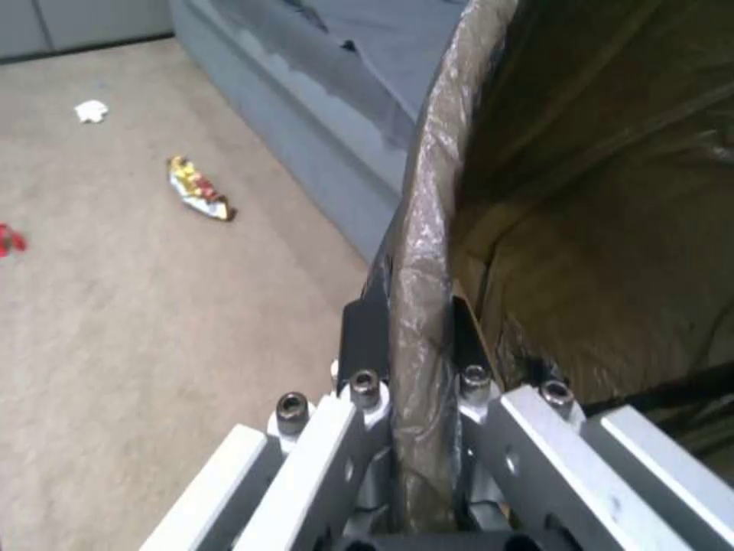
distance from camera to the spot at (94, 520)? Answer in a sentence.
The z-distance from the camera to the spot at (94, 520) is 44.3cm.

distance from camera to the spot at (167, 185)? Answer in a sentence.
The z-distance from the camera to the spot at (167, 185) is 86.7cm.

distance from camera to the spot at (365, 218)? Answer in a sentence.
The z-distance from the camera to the spot at (365, 218) is 71.3cm.

distance from camera to the spot at (106, 24)? Answer in a sentence.
The z-distance from the camera to the spot at (106, 24) is 131.9cm.

distance from camera to the spot at (69, 411)? Answer in a sentence.
The z-distance from the camera to the spot at (69, 411) is 51.9cm.

